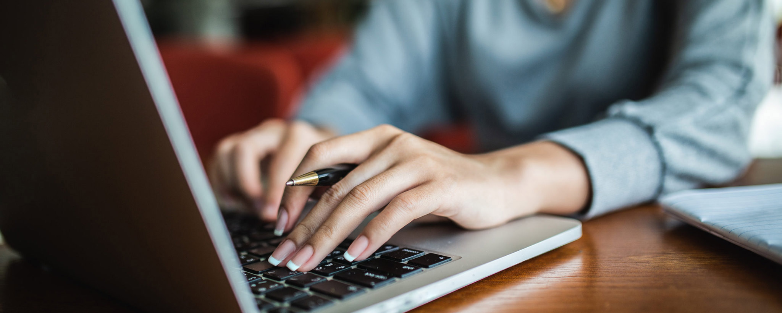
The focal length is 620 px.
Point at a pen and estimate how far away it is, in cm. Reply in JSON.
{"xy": [322, 176], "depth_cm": 38.7}
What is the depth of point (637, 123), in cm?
48.8
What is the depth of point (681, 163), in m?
0.489
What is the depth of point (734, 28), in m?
0.552
